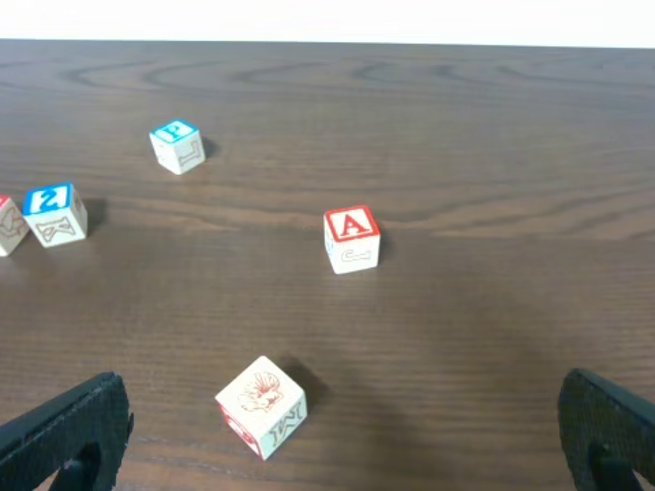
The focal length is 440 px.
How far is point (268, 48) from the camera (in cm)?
54.9
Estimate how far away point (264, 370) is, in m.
0.213
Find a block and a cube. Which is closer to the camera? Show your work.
Block: at (264, 408), depth ~ 20.1 cm
Cube: at (55, 210), depth ~ 29.4 cm
Compare the depths: 20.1 < 29.4
Answer: block
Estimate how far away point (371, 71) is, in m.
0.502
